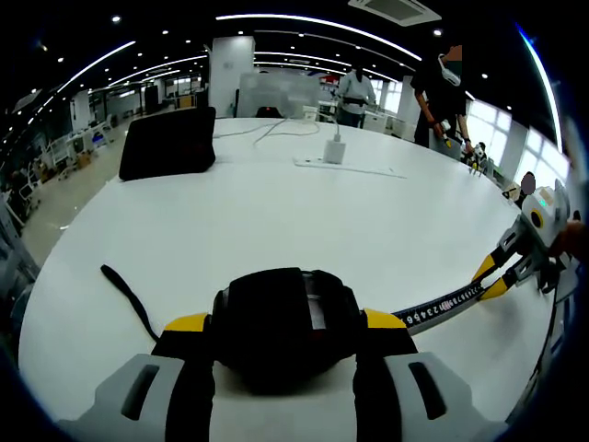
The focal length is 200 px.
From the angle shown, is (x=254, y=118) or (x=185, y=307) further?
(x=254, y=118)

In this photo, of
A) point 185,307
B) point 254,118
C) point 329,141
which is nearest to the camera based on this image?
point 185,307

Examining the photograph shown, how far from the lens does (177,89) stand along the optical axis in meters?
3.684

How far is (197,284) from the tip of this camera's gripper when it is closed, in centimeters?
11.2

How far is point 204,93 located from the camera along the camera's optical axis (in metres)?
3.865

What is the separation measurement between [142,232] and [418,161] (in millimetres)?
877

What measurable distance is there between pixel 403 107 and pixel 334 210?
260.68 inches

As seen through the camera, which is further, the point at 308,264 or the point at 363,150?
the point at 363,150

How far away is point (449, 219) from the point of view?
1.042ft

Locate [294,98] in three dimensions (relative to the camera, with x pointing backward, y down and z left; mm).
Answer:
(-917, -695, -23)

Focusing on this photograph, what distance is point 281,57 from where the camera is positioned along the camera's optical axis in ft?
14.455

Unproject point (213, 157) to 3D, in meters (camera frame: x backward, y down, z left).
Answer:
(-0.368, -0.142, 0.158)

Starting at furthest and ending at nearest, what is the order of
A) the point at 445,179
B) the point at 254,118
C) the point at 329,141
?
the point at 254,118 → the point at 445,179 → the point at 329,141

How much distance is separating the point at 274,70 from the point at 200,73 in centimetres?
235.2

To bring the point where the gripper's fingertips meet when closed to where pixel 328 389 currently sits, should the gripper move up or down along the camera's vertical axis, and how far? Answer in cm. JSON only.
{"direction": "down", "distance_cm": 6.9}

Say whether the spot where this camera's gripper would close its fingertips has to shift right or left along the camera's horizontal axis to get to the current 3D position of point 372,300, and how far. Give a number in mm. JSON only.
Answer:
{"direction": "right", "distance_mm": 80}

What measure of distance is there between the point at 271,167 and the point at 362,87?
110.00 inches

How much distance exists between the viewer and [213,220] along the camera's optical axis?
0.814 feet

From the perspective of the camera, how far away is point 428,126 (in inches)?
41.30

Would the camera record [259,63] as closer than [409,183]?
No

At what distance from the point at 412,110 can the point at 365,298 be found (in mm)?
6543

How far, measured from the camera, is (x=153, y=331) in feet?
0.402

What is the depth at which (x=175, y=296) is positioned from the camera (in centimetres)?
15.7

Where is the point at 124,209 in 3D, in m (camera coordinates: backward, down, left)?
(-0.250, -0.027, 0.289)

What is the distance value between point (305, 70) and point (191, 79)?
3436mm

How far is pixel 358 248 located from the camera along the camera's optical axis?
0.231m

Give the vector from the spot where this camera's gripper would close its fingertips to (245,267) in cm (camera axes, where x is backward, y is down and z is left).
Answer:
(-8.1, -1.4, 5.0)
